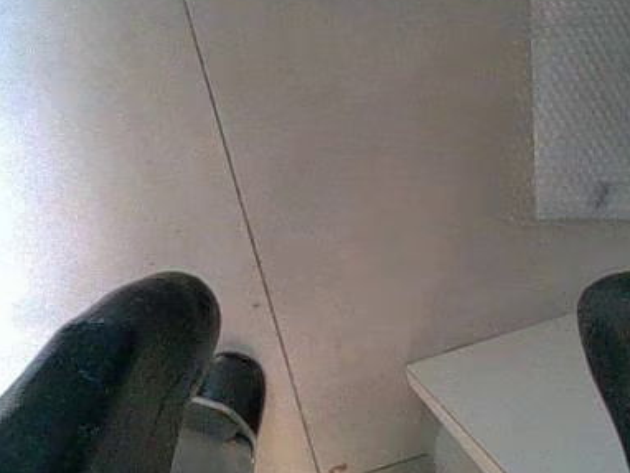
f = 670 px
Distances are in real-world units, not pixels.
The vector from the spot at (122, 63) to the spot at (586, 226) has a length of 467 mm.
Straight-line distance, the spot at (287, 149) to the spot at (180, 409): 549 mm.
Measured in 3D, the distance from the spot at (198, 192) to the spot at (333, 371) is 214 mm.
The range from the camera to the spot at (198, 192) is 631 mm.
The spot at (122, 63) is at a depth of 624 mm.
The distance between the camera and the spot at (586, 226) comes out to 637 mm.
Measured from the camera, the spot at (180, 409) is 93 mm away.
